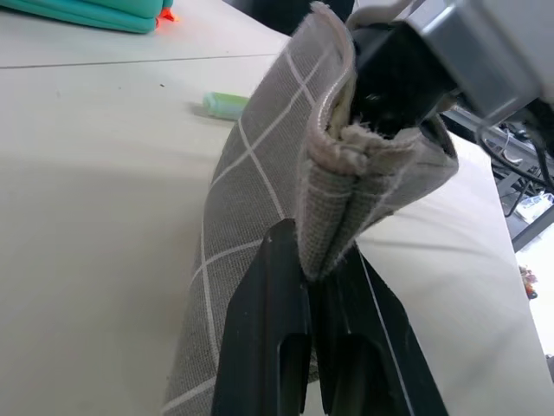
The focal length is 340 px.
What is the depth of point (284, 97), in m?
0.127
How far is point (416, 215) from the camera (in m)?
0.308
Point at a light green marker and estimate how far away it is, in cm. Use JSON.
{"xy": [224, 105], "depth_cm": 29.0}
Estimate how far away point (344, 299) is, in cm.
6.1
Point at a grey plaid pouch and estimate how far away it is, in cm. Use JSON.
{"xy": [259, 209], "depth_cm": 11.4}
